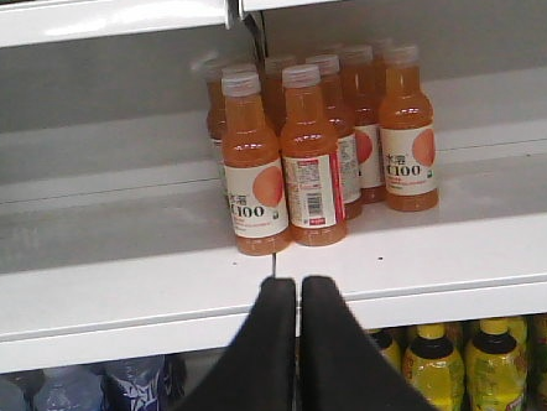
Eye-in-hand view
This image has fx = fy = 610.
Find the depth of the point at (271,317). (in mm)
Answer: 99 millimeters
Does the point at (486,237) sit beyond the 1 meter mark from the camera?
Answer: no
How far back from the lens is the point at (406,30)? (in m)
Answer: 0.81 meters
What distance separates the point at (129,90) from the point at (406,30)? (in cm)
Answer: 39 centimeters
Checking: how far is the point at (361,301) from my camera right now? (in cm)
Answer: 57 centimeters
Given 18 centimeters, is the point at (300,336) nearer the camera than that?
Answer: yes
